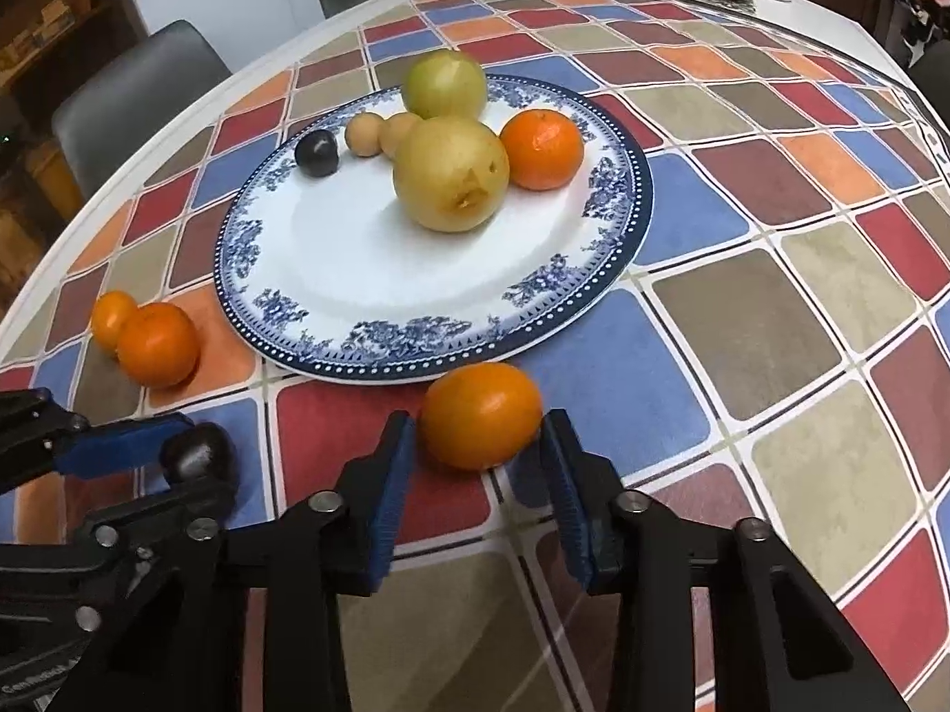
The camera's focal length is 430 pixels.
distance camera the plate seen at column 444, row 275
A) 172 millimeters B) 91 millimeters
A)

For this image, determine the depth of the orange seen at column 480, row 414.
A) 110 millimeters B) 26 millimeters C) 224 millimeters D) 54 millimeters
A)

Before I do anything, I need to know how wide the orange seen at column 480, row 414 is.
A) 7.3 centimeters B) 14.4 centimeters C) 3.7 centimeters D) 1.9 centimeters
C)

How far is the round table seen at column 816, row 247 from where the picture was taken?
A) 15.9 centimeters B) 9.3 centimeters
A)

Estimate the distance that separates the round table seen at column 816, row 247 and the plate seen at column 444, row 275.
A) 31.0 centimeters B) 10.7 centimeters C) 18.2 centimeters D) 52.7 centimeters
C)

